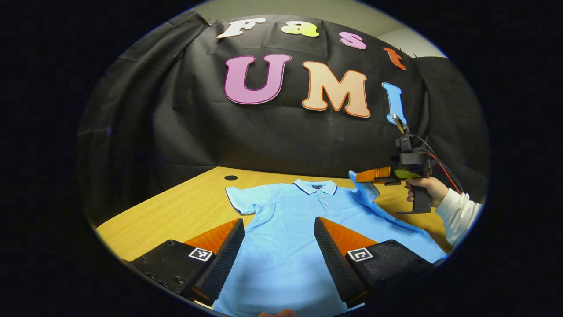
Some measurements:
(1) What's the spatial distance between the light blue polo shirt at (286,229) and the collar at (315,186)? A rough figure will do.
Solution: 26 centimeters.
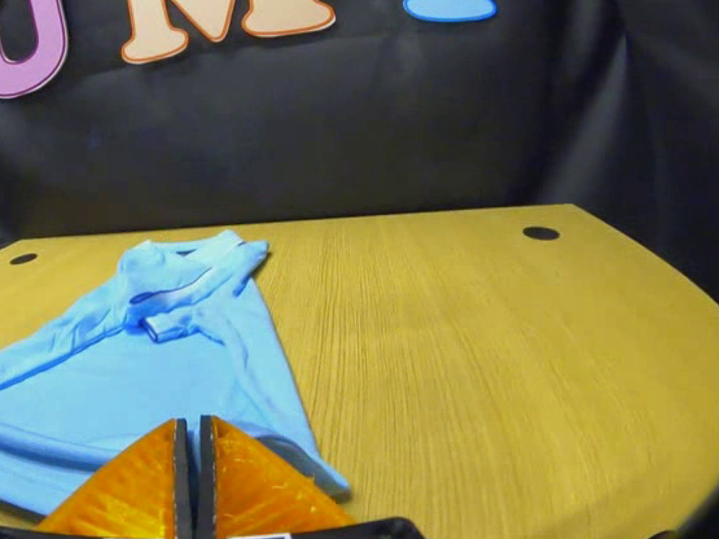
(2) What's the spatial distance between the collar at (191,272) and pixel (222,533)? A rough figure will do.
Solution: 42 centimeters.
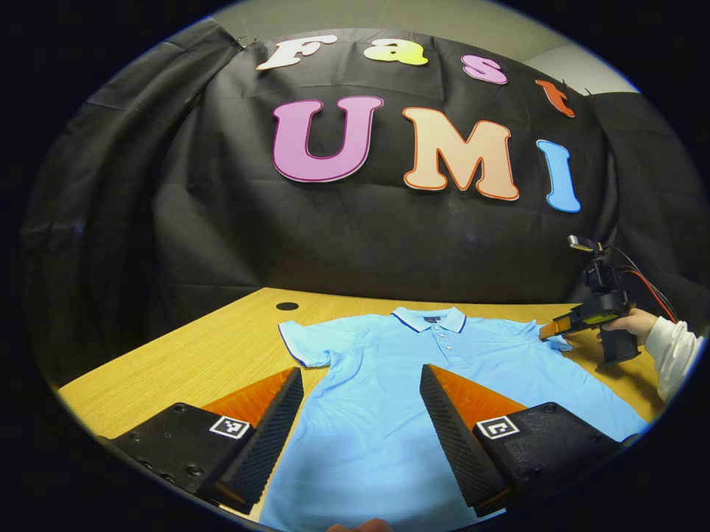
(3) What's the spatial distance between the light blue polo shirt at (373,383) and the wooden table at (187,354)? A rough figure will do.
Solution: 28 centimeters.
